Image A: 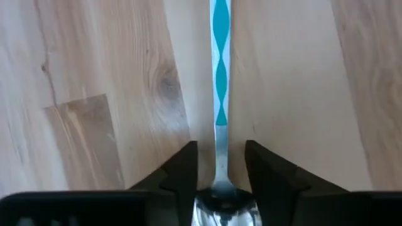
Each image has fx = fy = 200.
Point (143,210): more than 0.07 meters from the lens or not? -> Nope
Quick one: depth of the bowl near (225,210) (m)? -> Roughly 0.102 meters
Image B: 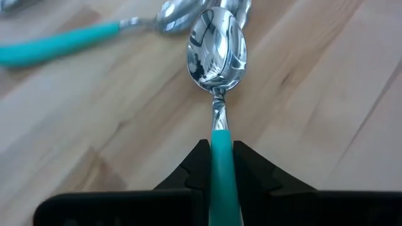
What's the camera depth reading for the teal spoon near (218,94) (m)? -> Roughly 0.114 meters
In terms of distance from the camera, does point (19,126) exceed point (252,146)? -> Yep
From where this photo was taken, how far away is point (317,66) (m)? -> Roughly 0.146 meters
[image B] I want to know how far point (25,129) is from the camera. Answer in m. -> Roughly 0.150 meters
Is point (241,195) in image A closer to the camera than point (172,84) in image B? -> Yep
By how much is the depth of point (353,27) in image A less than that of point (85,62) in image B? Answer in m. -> 0.072 meters
